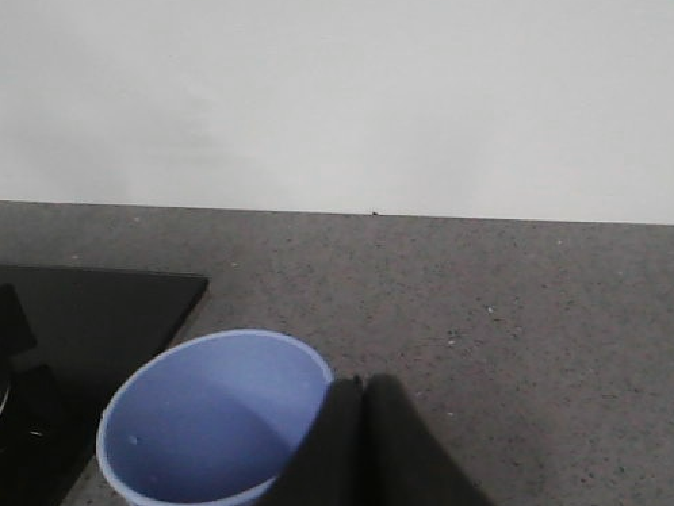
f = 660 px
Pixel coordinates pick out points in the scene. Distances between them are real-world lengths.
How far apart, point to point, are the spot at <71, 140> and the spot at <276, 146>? 18.8 cm
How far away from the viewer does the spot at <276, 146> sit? 52.6 cm
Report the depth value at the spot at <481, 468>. 32.8 cm
